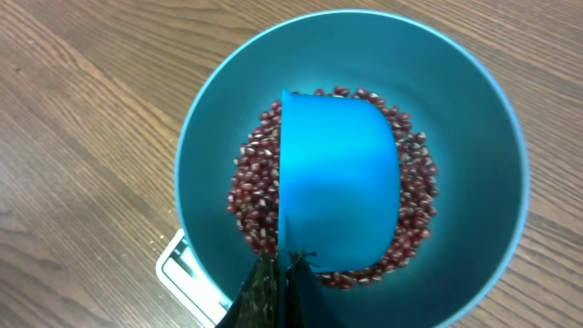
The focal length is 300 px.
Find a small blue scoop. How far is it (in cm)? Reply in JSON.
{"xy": [339, 160], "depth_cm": 10.6}
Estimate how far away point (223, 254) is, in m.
0.16
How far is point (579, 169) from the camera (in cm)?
21.8
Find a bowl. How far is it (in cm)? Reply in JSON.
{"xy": [352, 48], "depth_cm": 17.8}
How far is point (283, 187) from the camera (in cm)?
10.3
